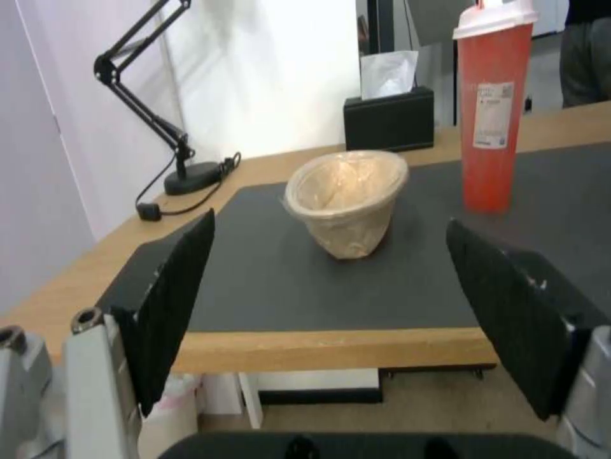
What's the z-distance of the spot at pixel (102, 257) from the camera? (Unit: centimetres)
52.6 cm.

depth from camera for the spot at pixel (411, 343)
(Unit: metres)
0.270 m.

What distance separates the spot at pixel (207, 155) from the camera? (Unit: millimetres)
957 mm.

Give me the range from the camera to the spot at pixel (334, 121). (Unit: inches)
34.2 in.

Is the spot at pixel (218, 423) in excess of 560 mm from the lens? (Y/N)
Y.

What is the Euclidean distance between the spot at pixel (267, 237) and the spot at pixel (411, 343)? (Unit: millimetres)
261 mm.

